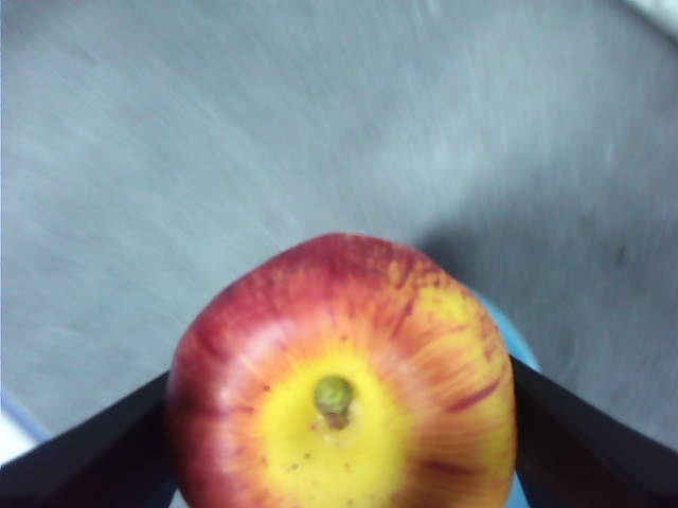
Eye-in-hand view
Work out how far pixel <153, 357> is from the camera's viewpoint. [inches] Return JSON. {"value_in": 9.5}
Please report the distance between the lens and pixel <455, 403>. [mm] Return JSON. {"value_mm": 79}
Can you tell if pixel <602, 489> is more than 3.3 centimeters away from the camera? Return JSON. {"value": true}
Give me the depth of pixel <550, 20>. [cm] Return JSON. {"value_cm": 26.2}
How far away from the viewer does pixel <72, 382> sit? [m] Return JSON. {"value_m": 0.240}
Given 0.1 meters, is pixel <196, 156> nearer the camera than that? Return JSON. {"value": false}
